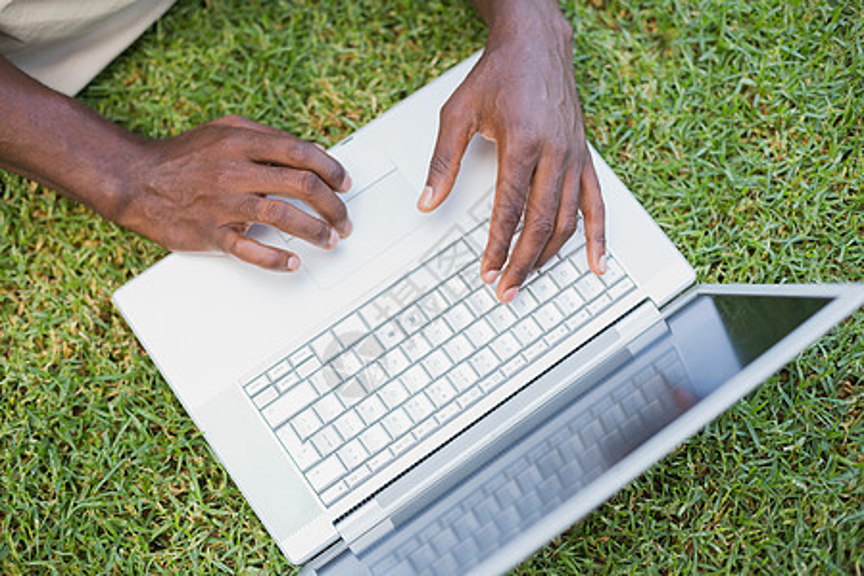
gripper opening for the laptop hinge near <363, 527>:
1.3 inches
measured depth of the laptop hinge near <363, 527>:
34.4 inches
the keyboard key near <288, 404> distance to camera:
34.9 inches
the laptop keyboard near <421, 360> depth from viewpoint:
35.2 inches
